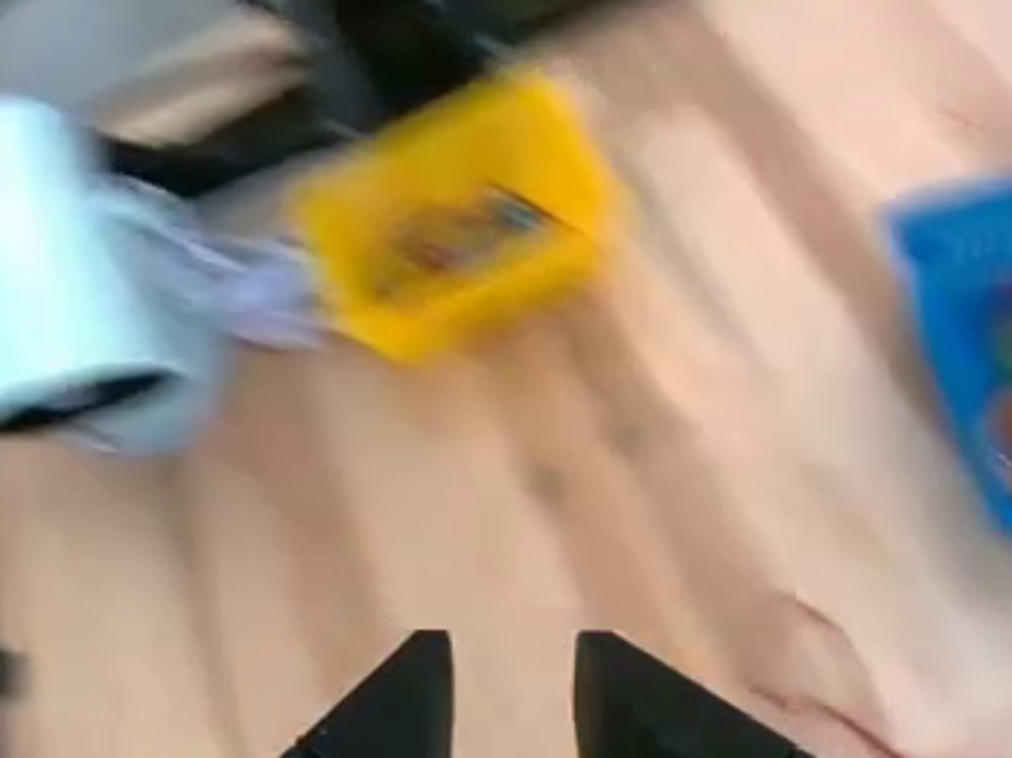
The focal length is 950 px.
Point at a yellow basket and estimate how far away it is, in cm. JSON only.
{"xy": [491, 150], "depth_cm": 53.3}
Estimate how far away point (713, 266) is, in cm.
49.2
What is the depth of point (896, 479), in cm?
41.7
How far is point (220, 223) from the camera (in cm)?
61.3
